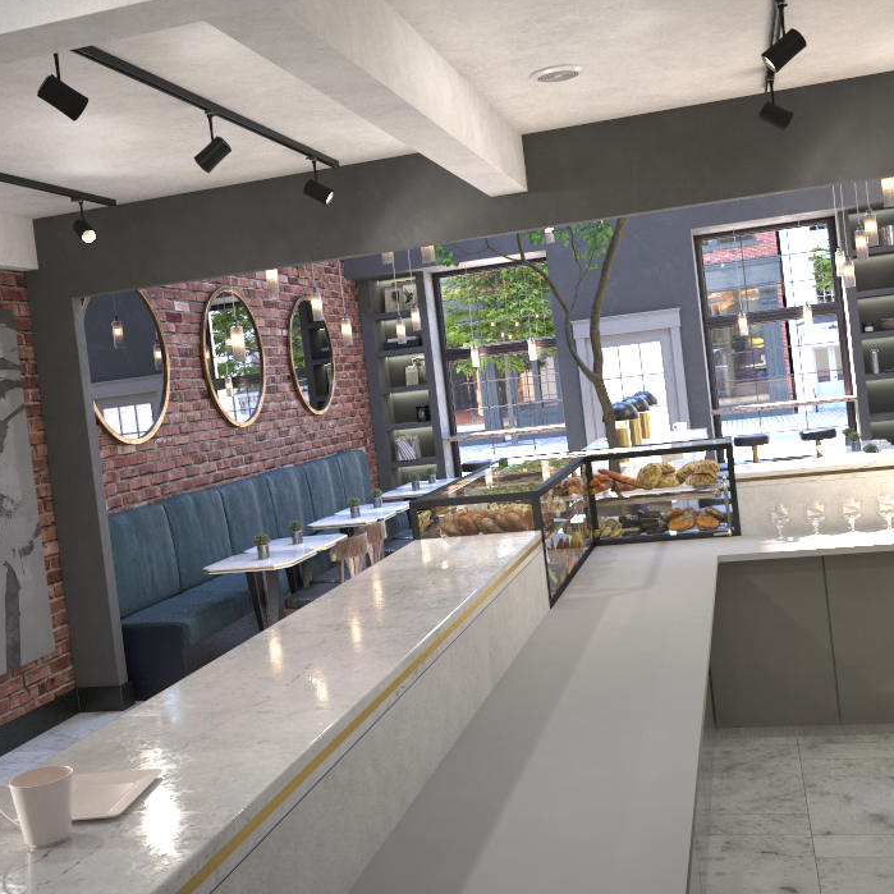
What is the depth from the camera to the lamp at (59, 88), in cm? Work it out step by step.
Edges: (44, 79), (85, 108)
Real size across the view ≈ 16.0 cm
Size in pixels = √((85 - 44)² + (108 - 79)²) = 50 px
Focal length ≈ 1130 px
Depth = focal length · real size / size in pixels = 1130 · 16.0 / 50 = 361.6 cm
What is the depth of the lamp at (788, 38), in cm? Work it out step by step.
Edges: (784, 5), (764, 65)
Real size across the view ≈ 22.5 cm
Size in pixels = √((784 - 764)² + (65 - 5)²) = 63 px
Depth = focal length · real size / size in pixels = 1130 · 22.5 / 63 = 403.6 cm
